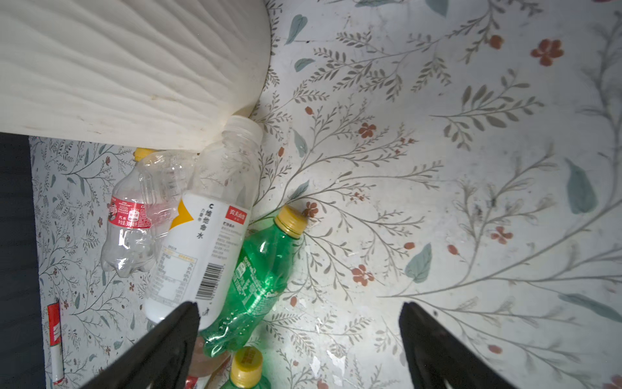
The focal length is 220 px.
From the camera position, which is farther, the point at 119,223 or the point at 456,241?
the point at 119,223

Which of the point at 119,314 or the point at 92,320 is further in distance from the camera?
the point at 92,320

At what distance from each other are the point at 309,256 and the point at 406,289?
9.2 cm

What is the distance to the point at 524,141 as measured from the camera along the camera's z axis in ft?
0.513

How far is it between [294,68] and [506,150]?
199mm

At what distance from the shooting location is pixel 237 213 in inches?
7.70

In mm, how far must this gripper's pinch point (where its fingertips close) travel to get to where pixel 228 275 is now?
121

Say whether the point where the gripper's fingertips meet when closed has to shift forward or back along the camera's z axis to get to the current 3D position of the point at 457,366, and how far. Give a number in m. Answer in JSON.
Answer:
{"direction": "back", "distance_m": 0.030}

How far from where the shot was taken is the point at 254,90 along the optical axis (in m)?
0.239

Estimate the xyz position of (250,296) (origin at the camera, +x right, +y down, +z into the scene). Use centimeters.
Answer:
(-4.5, 9.1, 20.0)

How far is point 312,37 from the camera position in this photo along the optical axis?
0.743 ft

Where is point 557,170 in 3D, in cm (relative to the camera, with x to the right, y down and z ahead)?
(17.7, -1.2, 14.9)

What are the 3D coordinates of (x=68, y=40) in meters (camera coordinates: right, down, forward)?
(-0.120, -0.073, 0.113)

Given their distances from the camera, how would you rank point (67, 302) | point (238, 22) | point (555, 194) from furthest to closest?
1. point (67, 302)
2. point (238, 22)
3. point (555, 194)

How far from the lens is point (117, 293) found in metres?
0.369

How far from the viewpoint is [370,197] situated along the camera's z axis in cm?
20.1

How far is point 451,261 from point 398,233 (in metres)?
0.043

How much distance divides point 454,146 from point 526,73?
6.2cm

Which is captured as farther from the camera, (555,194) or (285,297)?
(285,297)

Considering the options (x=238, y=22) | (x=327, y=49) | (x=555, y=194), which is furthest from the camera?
(x=327, y=49)

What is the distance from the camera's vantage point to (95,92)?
0.139m

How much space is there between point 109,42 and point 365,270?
9.40 inches

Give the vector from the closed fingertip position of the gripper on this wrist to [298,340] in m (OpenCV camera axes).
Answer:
(-0.001, 0.098, 0.134)

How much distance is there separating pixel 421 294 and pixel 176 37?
0.262m

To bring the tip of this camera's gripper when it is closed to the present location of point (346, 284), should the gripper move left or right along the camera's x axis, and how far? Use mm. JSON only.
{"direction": "right", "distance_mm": 45}

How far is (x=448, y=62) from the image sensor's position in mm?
176

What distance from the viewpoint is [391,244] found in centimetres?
19.2
